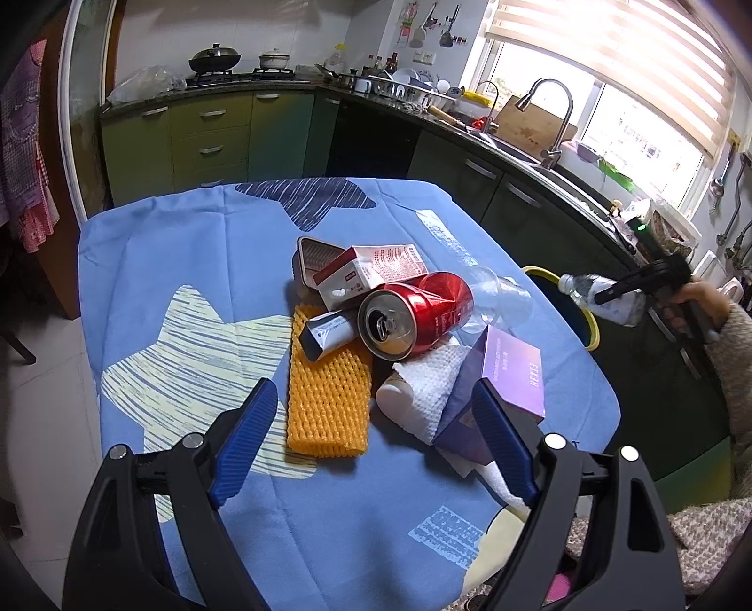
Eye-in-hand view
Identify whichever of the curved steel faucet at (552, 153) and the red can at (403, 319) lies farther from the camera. That's the curved steel faucet.
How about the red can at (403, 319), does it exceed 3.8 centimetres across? Yes
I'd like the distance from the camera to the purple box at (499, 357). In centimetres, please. It's roughly 19.2 centimetres from the lens.
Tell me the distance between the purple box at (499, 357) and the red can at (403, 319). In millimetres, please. Best guess: 76 millimetres.
